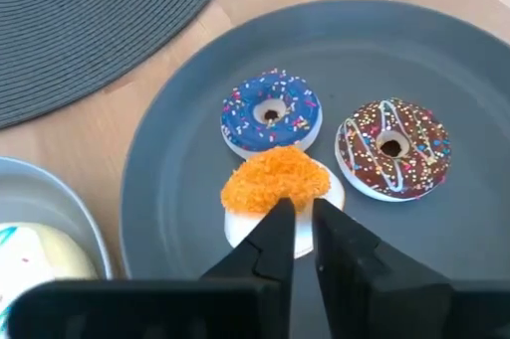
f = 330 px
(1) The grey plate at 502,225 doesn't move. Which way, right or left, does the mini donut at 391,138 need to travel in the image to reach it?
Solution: Right
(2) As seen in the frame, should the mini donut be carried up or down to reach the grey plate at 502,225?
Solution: Down
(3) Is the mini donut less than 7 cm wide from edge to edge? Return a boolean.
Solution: True
